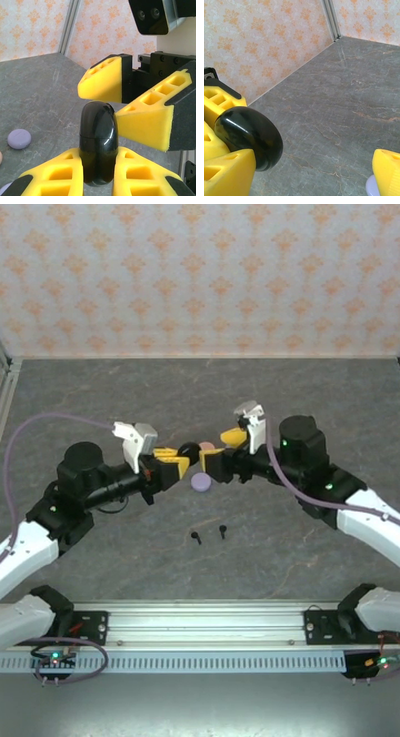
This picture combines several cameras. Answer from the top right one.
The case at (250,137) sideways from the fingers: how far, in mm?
37 mm left, more or less.

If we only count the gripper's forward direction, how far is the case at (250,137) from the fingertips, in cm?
The case at (250,137): 0.5 cm.

